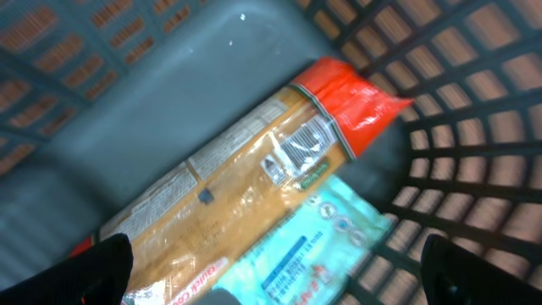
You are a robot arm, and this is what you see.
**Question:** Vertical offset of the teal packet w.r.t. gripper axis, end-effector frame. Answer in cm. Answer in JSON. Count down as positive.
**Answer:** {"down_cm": 10.3}

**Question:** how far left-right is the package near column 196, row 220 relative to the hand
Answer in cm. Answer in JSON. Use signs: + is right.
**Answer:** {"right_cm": -5.2}

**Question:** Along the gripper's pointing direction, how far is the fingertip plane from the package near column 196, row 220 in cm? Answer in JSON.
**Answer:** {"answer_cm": 8.0}

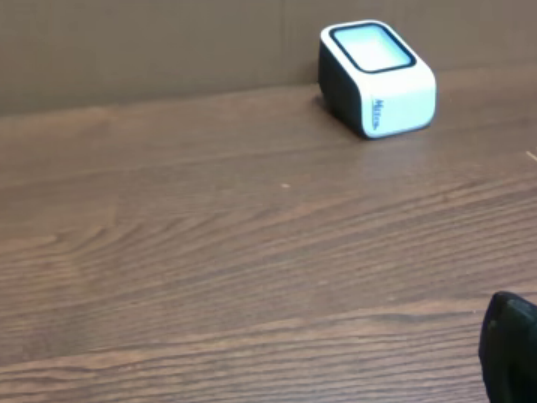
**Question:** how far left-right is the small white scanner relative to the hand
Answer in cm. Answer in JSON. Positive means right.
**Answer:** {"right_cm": 15.9}

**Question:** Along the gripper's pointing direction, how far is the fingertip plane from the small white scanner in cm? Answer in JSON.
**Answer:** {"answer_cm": 39.8}

